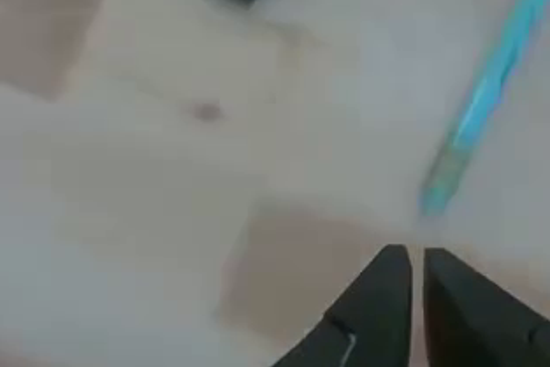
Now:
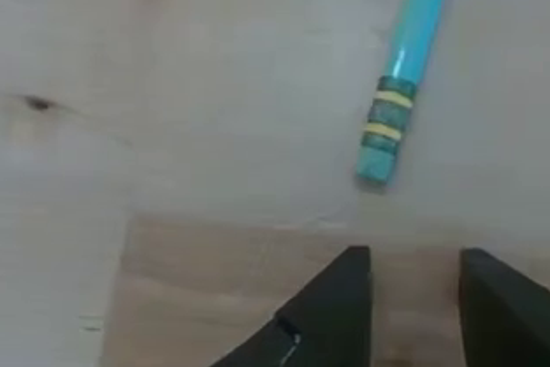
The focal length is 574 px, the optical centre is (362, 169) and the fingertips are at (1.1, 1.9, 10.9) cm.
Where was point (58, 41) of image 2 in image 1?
[229, 70]
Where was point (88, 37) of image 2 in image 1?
[249, 70]
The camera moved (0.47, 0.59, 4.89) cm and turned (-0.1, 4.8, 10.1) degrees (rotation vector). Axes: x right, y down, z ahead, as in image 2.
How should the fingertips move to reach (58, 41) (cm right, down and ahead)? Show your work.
Same point in image 1: (229, 70)
Lens distortion: small
Without the rotation = (229, 70) rotated by (0.1, -4.8, -10.1) degrees = (161, 96)
Parallax in x = 161 - 58 = 103 px
Pixels from centre = 161 - 362 = -201 px
Depth = (focal length * move right - pixels from centre * move ahead) / parallax = (574 * 0.47 - (-201) * 4.89) / 103 = (269.78 - (-982.89)) / 103 = 1252.67 / 103 = 12.2 cm
Right of the camera = (x - centre x) * depth / focal length = (58 - 362) * 12.2 / 574 = -6.5 cm
Down from the camera = (y - centre y) * depth / focal length = (41 - 169) * 12.2 / 574 = -2.7 cm
From the fingertips = (right, down, depth) - fingertips = (-6.5, -2.7, 12.2) - (1.1, 1.9, 10.9) = (-7.6, -4.6, 1.3) cm
Would the fingertips close on that exact spot? no
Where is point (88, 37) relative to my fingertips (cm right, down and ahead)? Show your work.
Same point in image 1: (249, 70)
Lens distortion: small
Without the rotation = (249, 70) rotated by (0.1, -4.8, -10.1) degrees = (182, 93)
Parallax in x = 182 - 88 = 94 px
Pixels from centre = 182 - 362 = -180 px
Depth = (focal length * move right - pixels from centre * move ahead) / parallax = (574 * 0.47 - (-180) * 4.89) / 94 = (269.78 - (-880.2)) / 94 = 1149.98 / 94 = 12.2 cm
Right of the camera = (x - centre x) * depth / focal length = (88 - 362) * 12.2 / 574 = -5.8 cm
Down from the camera = (y - centre y) * depth / focal length = (37 - 169) * 12.2 / 574 = -2.8 cm
From the fingertips = (right, down, depth) - fingertips = (-5.8, -2.8, 12.2) - (1.1, 1.9, 10.9) = (-6.9, -4.7, 1.3) cm
Would the fingertips close on that exact spot? no
